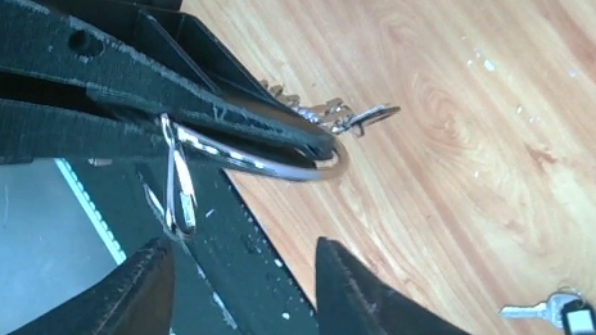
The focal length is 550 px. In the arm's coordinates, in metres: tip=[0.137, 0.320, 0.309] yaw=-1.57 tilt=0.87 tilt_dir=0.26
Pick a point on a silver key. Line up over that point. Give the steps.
Silver key: at (546, 312)
Spot straight below the gripper: (350, 189)
Offset right in the image ≈ 0.139 m
Offset up in the image ≈ -0.087 m
Image right, in the arm's axes = (cos(yaw), sin(yaw)) = (cos(-1.57), sin(-1.57)) = (0.001, -1.000)
Image up, in the arm's axes = (-sin(yaw), cos(yaw)) = (1.000, 0.001)
Move = offset right * image right + offset up * image up = 0.139 * (0.001, -1.000) + (-0.087) * (1.000, 0.001) = (-0.087, -0.139) m
New position = tip + move = (0.137, 0.320) + (-0.087, -0.139) = (0.050, 0.181) m
Distance to move = sqrt((-0.087)^2 + (-0.139)^2) = 0.164 m
Lined up before the move (within 0.02 m)? 0.164 >= 0.02, so no
